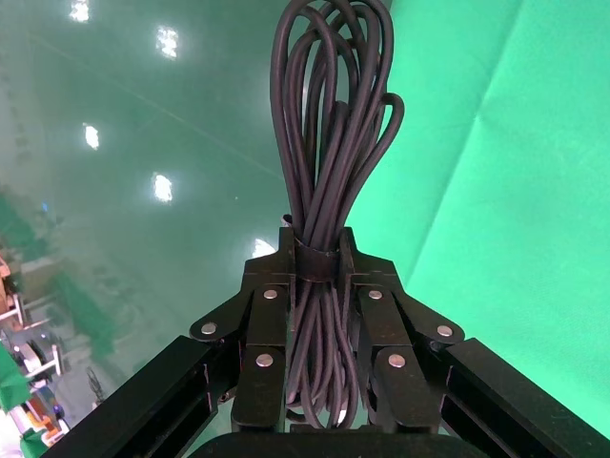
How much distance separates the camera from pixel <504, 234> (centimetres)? 34.3 cm.
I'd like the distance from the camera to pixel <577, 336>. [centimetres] 33.4 cm.
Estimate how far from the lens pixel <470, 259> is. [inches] 14.5 in.
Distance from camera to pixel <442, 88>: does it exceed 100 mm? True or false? True.
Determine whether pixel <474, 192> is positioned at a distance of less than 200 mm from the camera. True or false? False.
